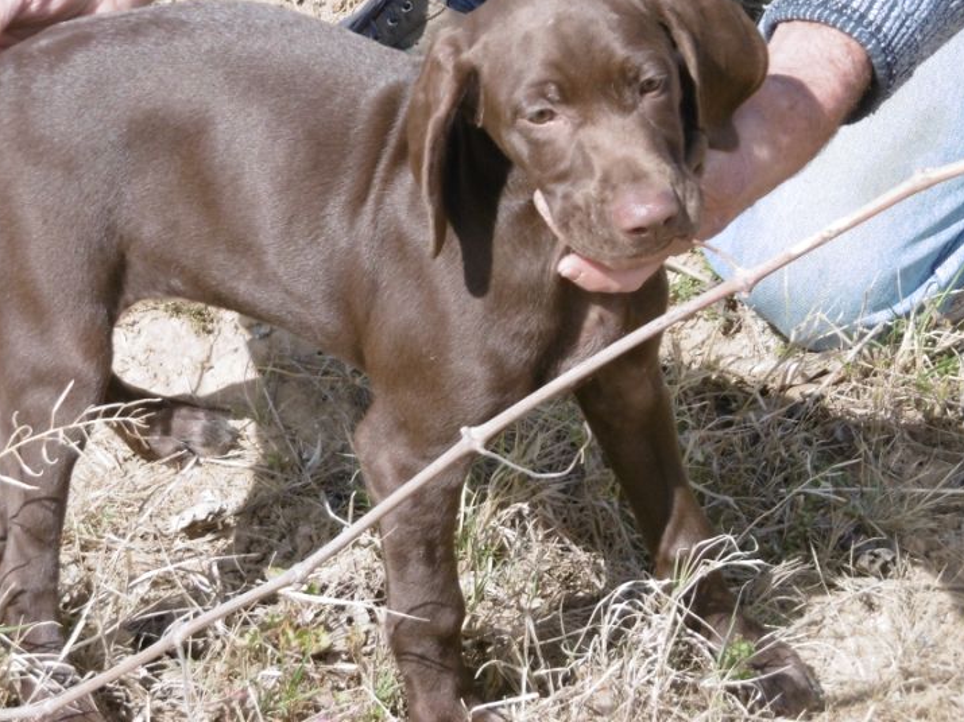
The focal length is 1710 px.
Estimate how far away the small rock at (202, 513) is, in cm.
381.8
